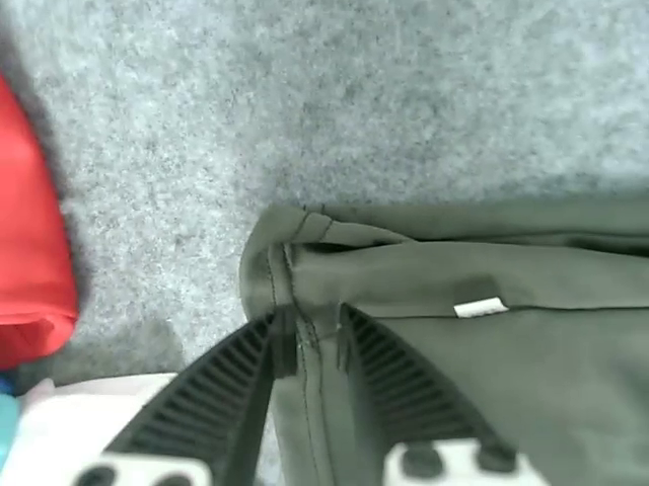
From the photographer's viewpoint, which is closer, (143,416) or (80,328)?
(143,416)

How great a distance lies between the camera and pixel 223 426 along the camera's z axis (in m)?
0.087

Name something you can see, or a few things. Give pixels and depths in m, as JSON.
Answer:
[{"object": "small white label", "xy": [479, 307], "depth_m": 0.160}]

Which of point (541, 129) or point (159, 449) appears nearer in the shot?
point (159, 449)

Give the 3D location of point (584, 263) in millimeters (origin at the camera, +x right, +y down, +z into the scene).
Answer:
(89, 8, 155)

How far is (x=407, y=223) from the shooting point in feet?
0.550

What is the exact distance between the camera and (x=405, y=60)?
0.161 meters

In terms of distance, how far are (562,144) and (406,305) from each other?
3.33 inches

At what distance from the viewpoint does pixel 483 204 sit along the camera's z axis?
171mm

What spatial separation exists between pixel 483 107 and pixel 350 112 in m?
0.048

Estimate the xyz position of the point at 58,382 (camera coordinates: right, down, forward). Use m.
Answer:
(-0.107, 0.059, 0.193)

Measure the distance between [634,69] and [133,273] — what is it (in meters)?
0.198

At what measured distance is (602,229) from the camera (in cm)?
16.1

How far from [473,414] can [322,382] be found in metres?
0.084

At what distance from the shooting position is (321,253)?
15.9cm

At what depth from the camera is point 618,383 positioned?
16.2cm

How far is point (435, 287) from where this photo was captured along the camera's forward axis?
159 millimetres
